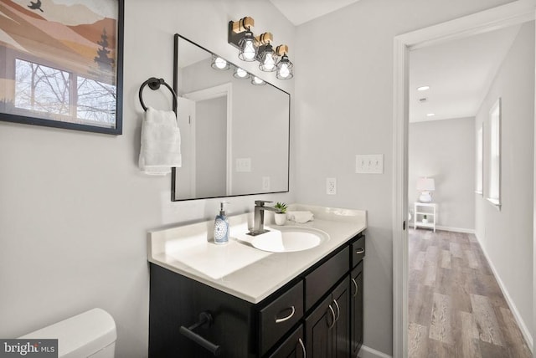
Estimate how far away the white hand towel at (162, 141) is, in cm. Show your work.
Opposite edges: (164, 110), (159, 175)
Actual size: about 26.0 cm
Size in the image = sqrt((164 - 159)^2 + (175 - 110)^2) = 65 px
Focal length: about 250 px
Depth = focal length * actual size / size in the image = 250 * 26.0 / 65 = 100.0 cm
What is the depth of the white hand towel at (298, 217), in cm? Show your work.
Opposite edges: (287, 217), (313, 217)
Actual size: about 18.8 cm
Size in the image = 313 - 287 = 26 px
Depth = focal length * actual size / size in the image = 250 * 18.8 / 26 = 180.8 cm
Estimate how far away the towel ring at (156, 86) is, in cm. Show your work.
Opposite edges: (138, 94), (176, 94)
Actual size: about 16.1 cm
Size in the image = 176 - 138 = 38 px
Depth = focal length * actual size / size in the image = 250 * 16.1 / 38 = 105.9 cm
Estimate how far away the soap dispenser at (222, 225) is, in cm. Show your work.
Opposite edges: (221, 202), (221, 243)
Actual size: about 20.1 cm
Size in the image = 243 - 202 = 41 px
Depth = focal length * actual size / size in the image = 250 * 20.1 / 41 = 122.6 cm
